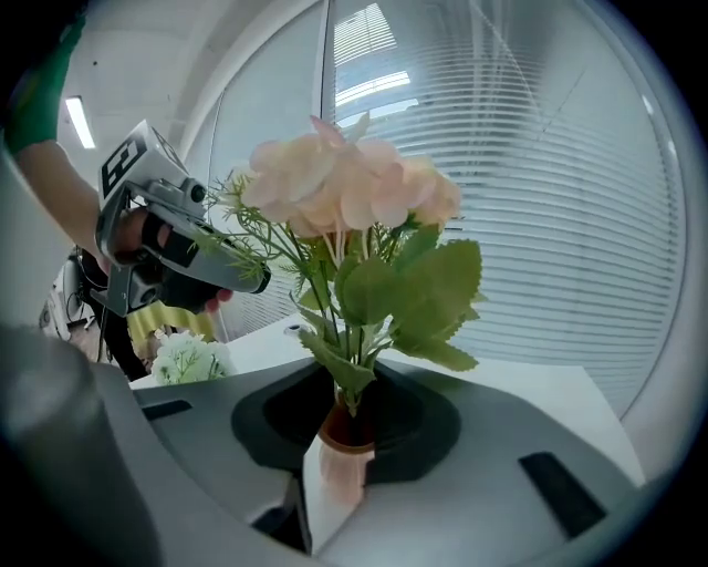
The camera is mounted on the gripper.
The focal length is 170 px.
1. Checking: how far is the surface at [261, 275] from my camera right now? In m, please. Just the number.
0.116
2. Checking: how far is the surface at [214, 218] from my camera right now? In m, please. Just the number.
0.914
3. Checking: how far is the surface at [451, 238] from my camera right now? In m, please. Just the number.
0.306
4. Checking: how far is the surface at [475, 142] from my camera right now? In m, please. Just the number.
0.235
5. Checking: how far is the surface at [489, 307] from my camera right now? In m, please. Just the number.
0.285
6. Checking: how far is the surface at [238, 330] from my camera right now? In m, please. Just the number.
1.016
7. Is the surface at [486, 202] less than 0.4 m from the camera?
yes
